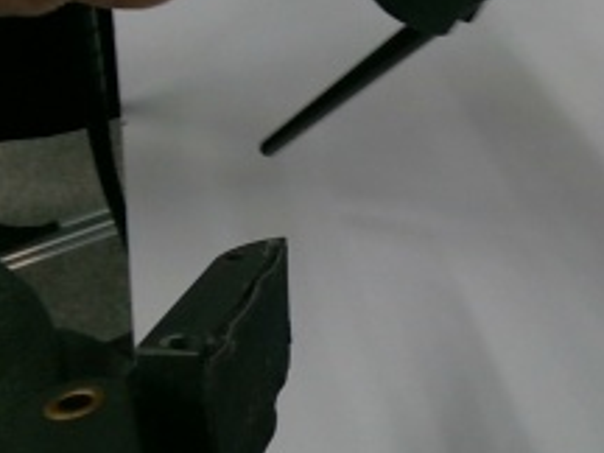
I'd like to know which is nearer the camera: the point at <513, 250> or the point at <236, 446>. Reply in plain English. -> Between the point at <513, 250> and the point at <236, 446>, the one that comes first in depth is the point at <236, 446>.
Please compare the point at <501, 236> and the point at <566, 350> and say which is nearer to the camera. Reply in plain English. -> Of the point at <501, 236> and the point at <566, 350>, nearest the camera position is the point at <566, 350>.
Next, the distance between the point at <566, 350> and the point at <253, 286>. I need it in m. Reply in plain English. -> From the point at <566, 350> to the point at <253, 286> it is 0.118 m.
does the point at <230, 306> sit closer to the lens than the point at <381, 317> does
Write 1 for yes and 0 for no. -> 1
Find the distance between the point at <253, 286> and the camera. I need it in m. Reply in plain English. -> The image puts the point at <253, 286> at a depth of 0.092 m.
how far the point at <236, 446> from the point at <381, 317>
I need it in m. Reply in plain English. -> The direct distance between the point at <236, 446> and the point at <381, 317> works out to 0.122 m.
